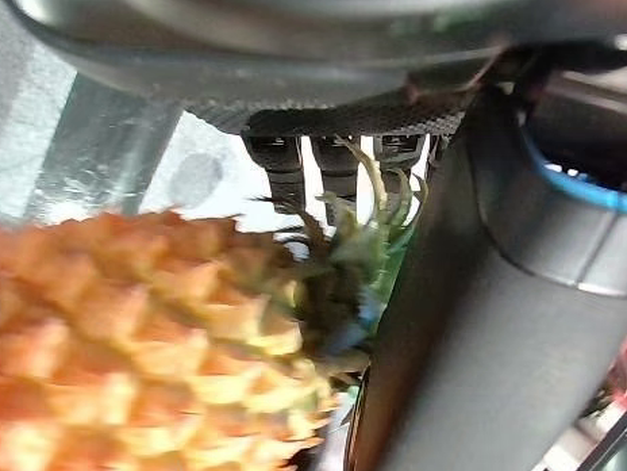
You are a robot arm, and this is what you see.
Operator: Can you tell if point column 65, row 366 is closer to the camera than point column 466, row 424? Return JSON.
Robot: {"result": false}
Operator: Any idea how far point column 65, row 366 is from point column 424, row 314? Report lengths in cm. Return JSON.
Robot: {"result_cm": 7}
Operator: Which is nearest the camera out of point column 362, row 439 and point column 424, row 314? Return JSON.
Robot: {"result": "point column 424, row 314"}
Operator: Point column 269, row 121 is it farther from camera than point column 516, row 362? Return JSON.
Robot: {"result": true}
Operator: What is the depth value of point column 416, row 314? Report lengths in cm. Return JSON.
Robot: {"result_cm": 6}
